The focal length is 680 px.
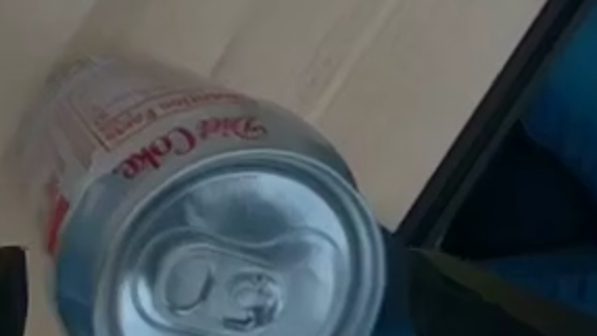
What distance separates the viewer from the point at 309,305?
127 millimetres

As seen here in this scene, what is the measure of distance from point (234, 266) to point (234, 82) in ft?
0.443

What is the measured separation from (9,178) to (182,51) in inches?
2.93

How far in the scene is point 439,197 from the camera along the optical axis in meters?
0.300

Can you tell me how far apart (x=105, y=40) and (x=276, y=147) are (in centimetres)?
12.3

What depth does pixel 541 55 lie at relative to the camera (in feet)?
0.979

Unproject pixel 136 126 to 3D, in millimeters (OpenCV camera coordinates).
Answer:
(-30, -8, 122)

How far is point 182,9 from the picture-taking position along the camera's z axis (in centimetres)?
22.9

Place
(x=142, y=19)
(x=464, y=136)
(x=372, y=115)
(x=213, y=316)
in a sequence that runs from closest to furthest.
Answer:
(x=213, y=316), (x=142, y=19), (x=372, y=115), (x=464, y=136)

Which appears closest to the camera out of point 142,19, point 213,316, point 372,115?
point 213,316

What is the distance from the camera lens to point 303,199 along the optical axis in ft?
0.402

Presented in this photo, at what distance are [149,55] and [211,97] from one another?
108 millimetres

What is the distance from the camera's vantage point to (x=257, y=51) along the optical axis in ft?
0.805

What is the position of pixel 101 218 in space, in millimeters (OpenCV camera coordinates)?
(-33, 9, 111)

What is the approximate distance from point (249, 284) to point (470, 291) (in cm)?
4.1

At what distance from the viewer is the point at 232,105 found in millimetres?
126

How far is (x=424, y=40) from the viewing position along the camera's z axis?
0.275m

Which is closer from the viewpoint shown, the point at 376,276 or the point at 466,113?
the point at 376,276

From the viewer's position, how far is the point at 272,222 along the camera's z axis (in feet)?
0.396

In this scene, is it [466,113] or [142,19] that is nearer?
[142,19]

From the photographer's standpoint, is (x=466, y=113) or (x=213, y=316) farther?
(x=466, y=113)

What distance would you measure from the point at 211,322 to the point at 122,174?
0.031 m

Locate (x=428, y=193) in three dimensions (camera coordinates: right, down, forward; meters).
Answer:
(0.052, 0.010, 0.297)
